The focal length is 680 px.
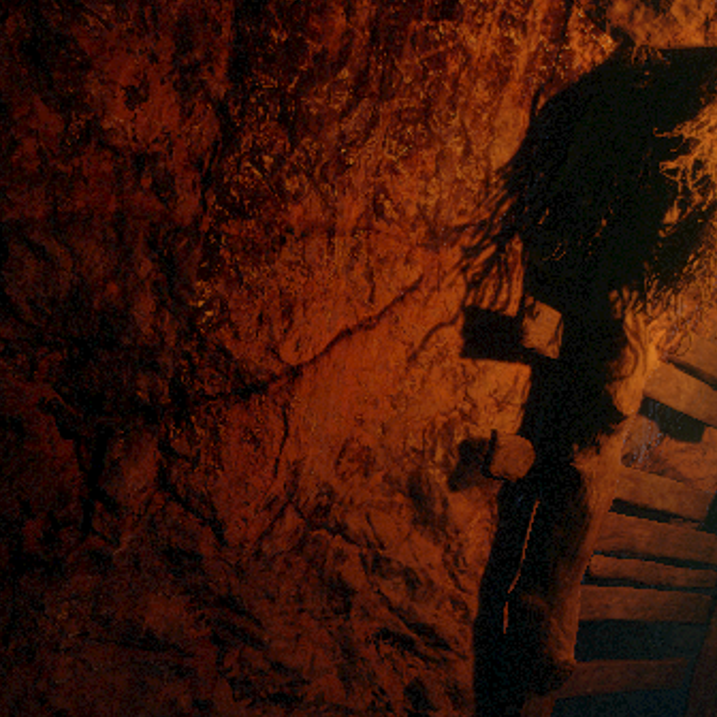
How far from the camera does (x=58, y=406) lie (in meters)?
2.44

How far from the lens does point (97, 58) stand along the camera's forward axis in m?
2.52

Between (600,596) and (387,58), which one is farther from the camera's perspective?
(600,596)

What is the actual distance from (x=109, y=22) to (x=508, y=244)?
2.37m

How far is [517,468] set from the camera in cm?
384

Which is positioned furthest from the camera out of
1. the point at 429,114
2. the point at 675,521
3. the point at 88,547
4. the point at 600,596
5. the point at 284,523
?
the point at 675,521

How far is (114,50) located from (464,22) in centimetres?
177

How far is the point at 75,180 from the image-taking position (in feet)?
8.10

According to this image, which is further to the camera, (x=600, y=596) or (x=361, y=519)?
(x=600, y=596)

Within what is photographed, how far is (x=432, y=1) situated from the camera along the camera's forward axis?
11.5 feet

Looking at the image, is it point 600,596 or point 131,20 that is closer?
point 131,20

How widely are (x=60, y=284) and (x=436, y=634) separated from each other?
107 inches

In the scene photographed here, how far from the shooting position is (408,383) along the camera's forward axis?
12.2 feet

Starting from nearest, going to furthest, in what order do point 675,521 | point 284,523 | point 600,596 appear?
point 284,523
point 600,596
point 675,521

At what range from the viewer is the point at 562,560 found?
3.71 m

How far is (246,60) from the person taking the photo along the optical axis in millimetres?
2920

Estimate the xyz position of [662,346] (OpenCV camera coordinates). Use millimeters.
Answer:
(1863, -21, 4672)

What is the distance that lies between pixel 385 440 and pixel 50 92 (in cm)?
218

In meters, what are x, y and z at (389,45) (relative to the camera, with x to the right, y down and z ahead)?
(0.10, -1.37, 3.40)

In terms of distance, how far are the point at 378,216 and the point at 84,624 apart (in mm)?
2334

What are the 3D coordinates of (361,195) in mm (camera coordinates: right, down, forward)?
(-11, -743, 3452)

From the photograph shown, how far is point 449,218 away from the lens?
382 centimetres

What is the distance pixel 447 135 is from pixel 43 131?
6.57 ft
